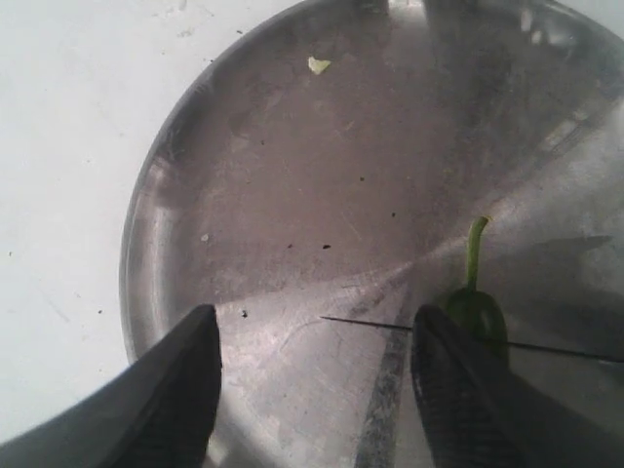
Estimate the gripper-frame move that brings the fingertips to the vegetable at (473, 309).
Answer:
6.3 centimeters right, 3.1 centimeters down and 6.4 centimeters forward.
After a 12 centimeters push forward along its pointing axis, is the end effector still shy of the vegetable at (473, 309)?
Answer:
No.
